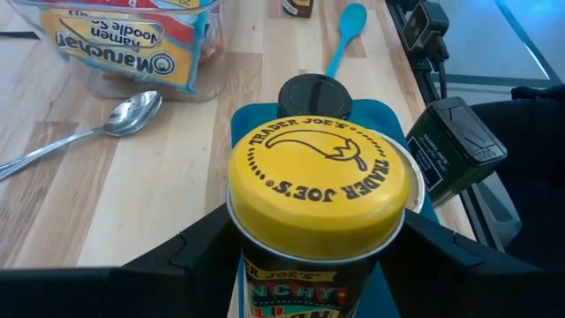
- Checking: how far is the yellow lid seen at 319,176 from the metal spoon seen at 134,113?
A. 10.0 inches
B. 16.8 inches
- A
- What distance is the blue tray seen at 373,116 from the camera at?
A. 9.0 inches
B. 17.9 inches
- A
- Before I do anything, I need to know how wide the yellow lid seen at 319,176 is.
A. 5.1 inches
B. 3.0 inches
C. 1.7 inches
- C
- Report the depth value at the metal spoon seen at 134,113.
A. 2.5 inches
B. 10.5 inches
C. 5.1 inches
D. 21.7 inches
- B
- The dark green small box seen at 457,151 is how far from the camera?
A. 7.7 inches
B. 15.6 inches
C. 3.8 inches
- A
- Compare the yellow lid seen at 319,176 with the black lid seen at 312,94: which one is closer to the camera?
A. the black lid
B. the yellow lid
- B
